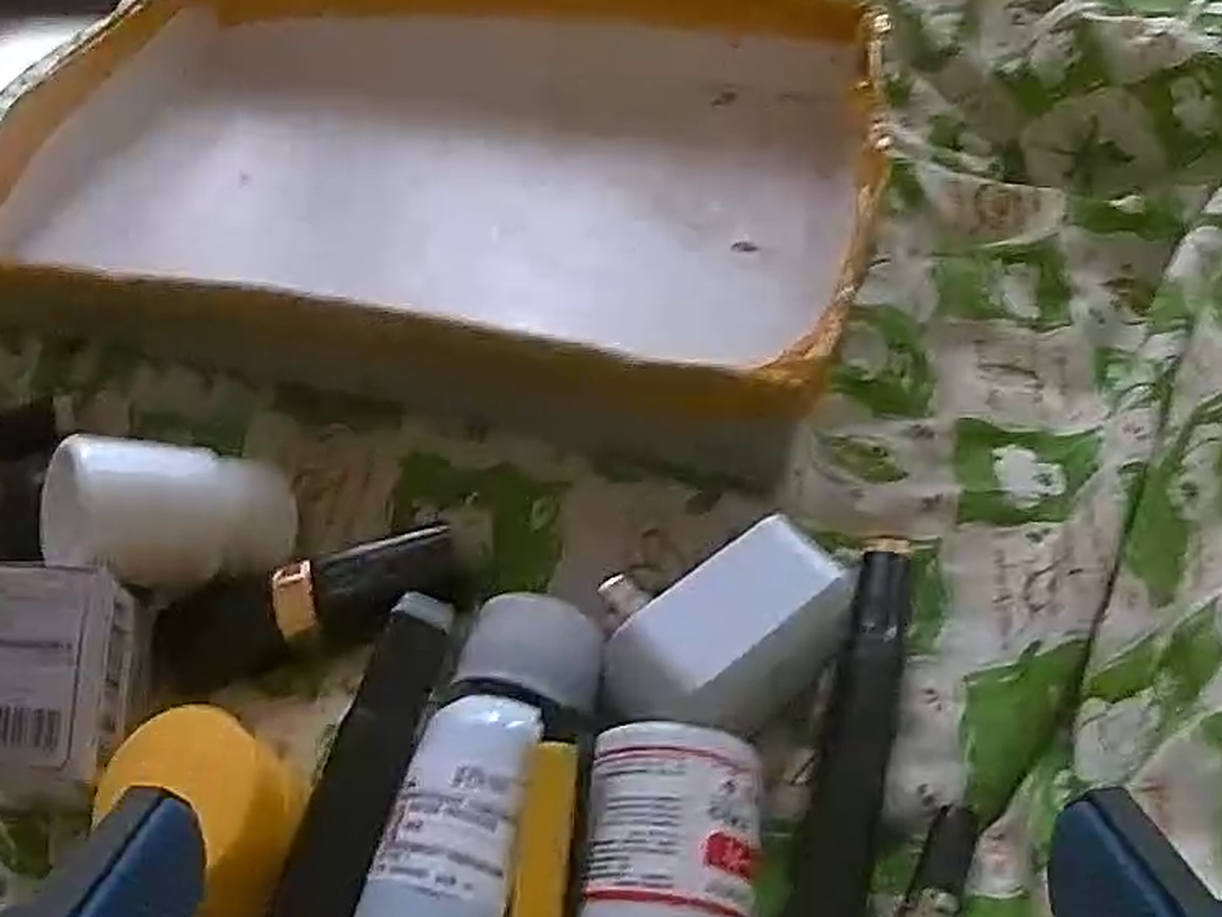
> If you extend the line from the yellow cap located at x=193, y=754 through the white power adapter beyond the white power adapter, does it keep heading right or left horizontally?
right
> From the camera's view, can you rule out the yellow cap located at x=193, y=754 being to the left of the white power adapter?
no
